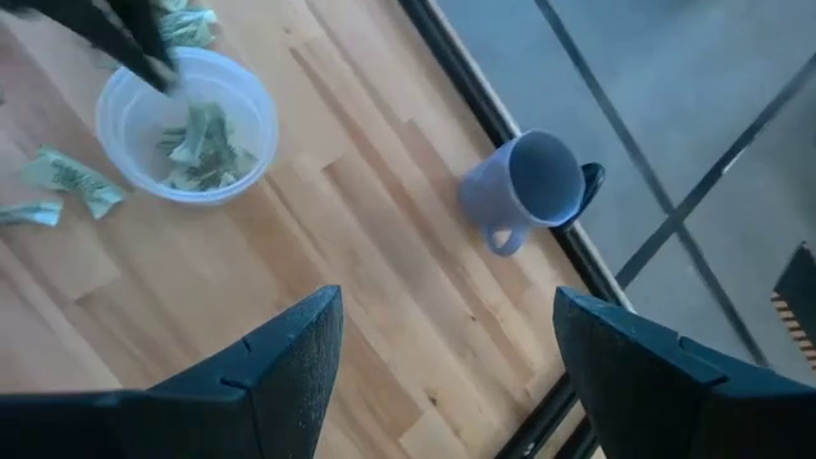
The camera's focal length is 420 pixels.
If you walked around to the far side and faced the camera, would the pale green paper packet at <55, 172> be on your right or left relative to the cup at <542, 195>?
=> right
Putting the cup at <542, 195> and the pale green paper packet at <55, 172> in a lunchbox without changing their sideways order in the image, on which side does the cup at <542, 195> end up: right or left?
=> right
